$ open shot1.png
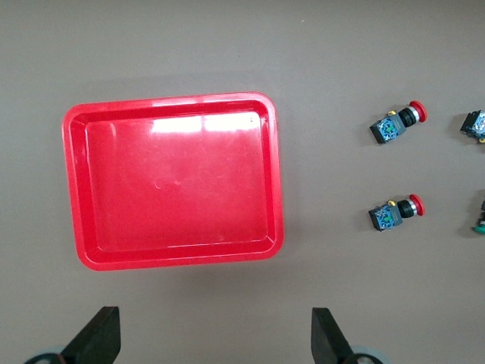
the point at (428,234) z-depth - 0.557 m.
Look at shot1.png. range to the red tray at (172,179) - 0.536 m.
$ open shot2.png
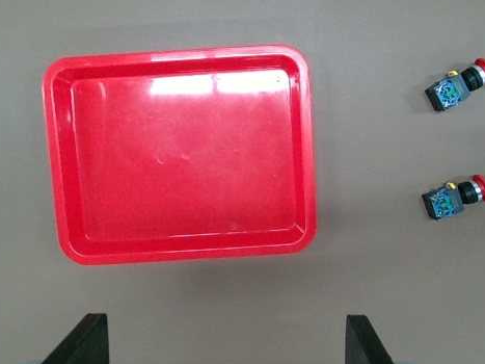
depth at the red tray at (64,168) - 0.522 m.
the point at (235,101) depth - 0.528 m.
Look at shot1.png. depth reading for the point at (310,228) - 0.550 m.
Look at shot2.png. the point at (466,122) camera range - 0.528 m.
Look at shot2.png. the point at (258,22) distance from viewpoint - 0.515 m.
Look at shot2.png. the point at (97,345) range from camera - 0.143 m.
